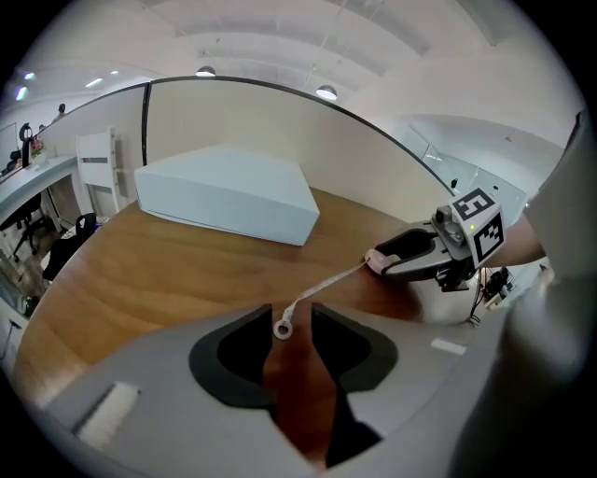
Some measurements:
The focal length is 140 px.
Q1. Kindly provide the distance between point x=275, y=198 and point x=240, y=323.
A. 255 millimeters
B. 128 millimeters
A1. B. 128 millimeters

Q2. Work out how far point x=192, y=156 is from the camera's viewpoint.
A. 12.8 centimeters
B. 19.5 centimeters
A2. B. 19.5 centimeters

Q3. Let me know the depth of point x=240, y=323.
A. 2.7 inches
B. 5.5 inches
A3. A. 2.7 inches

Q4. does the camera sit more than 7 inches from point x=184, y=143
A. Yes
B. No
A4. A. Yes

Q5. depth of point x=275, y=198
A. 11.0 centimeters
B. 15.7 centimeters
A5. B. 15.7 centimeters

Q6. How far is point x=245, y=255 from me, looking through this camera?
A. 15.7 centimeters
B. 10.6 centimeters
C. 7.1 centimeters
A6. A. 15.7 centimeters

